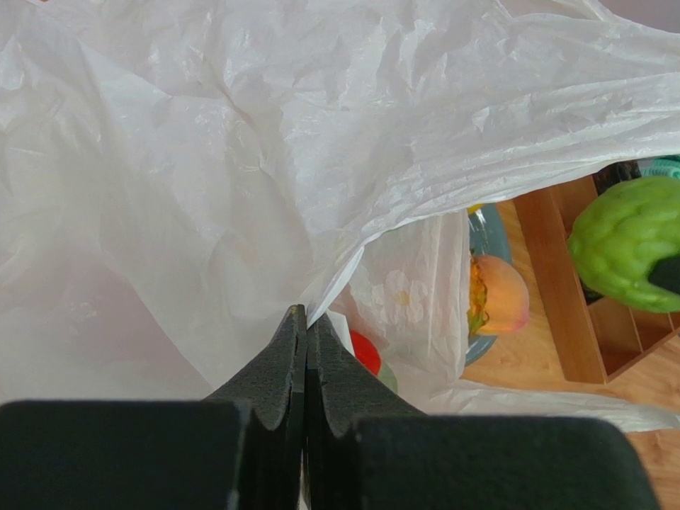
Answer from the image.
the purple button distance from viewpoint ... not visible
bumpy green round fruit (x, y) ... (642, 240)
